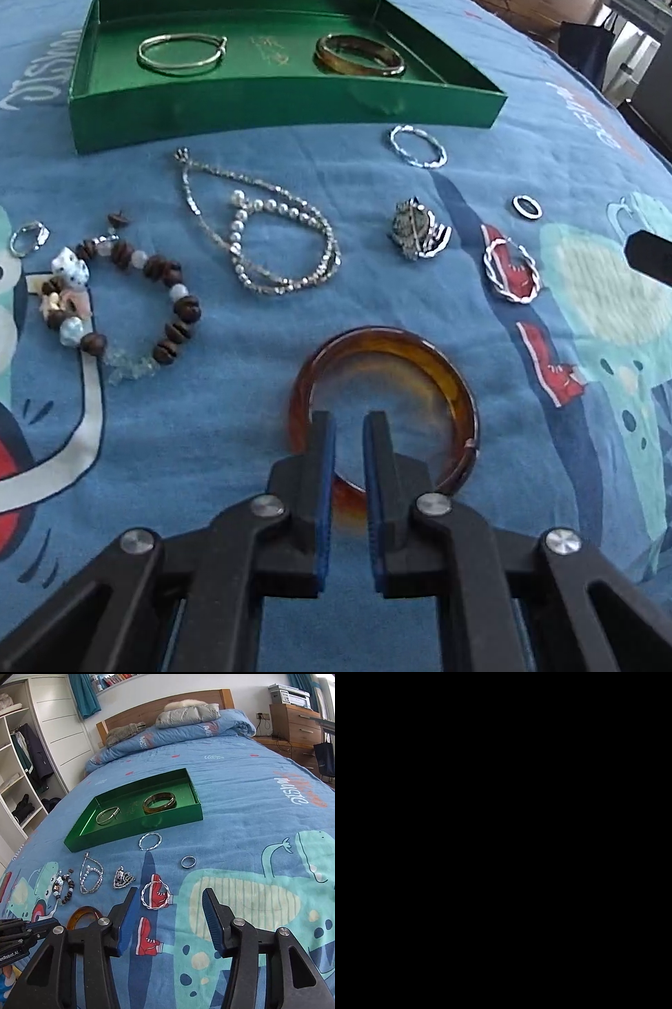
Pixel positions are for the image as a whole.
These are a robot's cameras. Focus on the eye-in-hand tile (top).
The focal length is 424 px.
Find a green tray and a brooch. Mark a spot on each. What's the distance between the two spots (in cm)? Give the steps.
Green tray: pixel (279, 106), depth: about 21.8 cm
Brooch: pixel (419, 235), depth: about 20.1 cm
Gap in the image plane: about 10.9 cm
Depth gap = 21.8 - 20.1 = 1.7 cm
Straight-line distance = sqrt(gap in the image plane^2 + depth gap^2) = sqrt(10.9^2 + 1.7^2) = 11.0 cm
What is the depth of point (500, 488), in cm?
15.7
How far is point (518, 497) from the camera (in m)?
0.157
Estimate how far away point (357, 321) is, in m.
0.180
